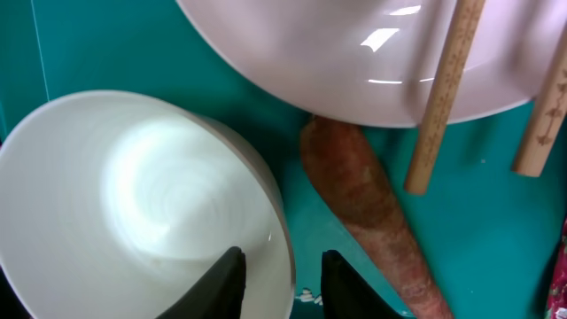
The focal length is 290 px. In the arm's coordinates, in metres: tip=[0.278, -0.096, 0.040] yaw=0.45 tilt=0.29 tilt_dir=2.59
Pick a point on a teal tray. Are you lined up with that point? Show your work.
Teal tray: pixel (81, 44)
Spot straight below the gripper: (297, 209)
Offset right in the image ~ -0.107 m
Offset up in the image ~ 0.078 m
Image right, in the arm's axes = (cos(yaw), sin(yaw)) = (cos(0.45), sin(0.45)) = (0.900, 0.435)
Image up, in the arm's axes = (-sin(yaw), cos(yaw)) = (-0.435, 0.900)
Move = offset right * image right + offset up * image up = -0.107 * (0.900, 0.435) + 0.078 * (-0.435, 0.900) = (-0.130, 0.024) m
Target = tip + move = (0.278, -0.096) + (-0.130, 0.024) = (0.148, -0.072) m
Length of the move = sqrt((-0.130)**2 + 0.024**2) = 0.132 m
Lined up (within 0.02 m)? 0.132 >= 0.02, so no
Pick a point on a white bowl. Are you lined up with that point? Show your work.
White bowl: pixel (138, 187)
Spot straight below the gripper: (297, 209)
Offset right in the image ~ -0.073 m
Offset up in the image ~ 0.012 m
Image right, in the arm's axes = (cos(yaw), sin(yaw)) = (cos(0.45), sin(0.45)) = (0.900, 0.435)
Image up, in the arm's axes = (-sin(yaw), cos(yaw)) = (-0.435, 0.900)
Move = offset right * image right + offset up * image up = -0.073 * (0.900, 0.435) + 0.012 * (-0.435, 0.900) = (-0.071, -0.021) m
Target = tip + move = (0.278, -0.096) + (-0.071, -0.021) = (0.207, -0.117) m
Length of the move = sqrt((-0.071)**2 + (-0.021)**2) = 0.074 m
Lined up (within 0.02 m)? 0.074 >= 0.02, so no
